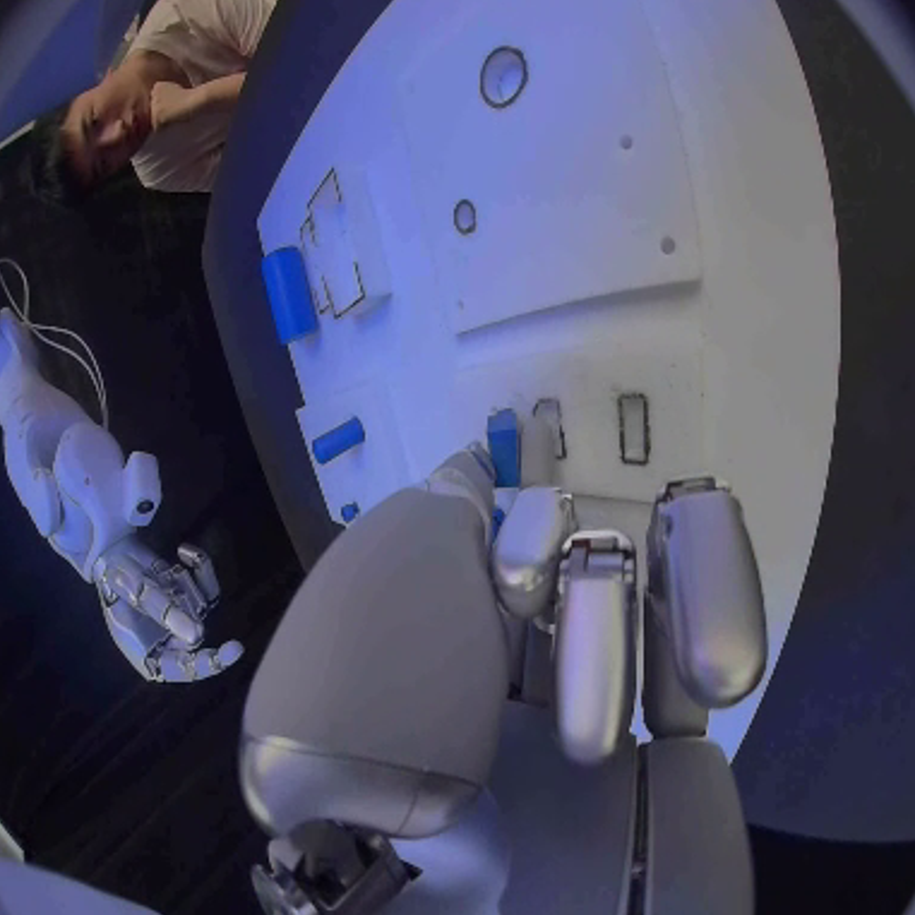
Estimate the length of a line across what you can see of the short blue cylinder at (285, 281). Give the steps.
True size ≈ 5.5 cm
Edge pixels: (278, 251), (300, 337)
Apparent size = √((300 − 278)² + (337 − 251)²) = 89 px
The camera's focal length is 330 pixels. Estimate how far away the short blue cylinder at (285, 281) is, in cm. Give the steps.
Distance = focal length × true size / apparent size = 330 × 5.5 / 89 = 20.4 cm
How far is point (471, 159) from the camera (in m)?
0.107
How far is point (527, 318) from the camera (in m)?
0.129
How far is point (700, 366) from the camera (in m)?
0.093
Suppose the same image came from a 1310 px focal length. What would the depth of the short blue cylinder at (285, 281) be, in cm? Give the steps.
Distance = focal length × true size / apparent size = 1310 × 5.5 / 89 = 81.0 cm
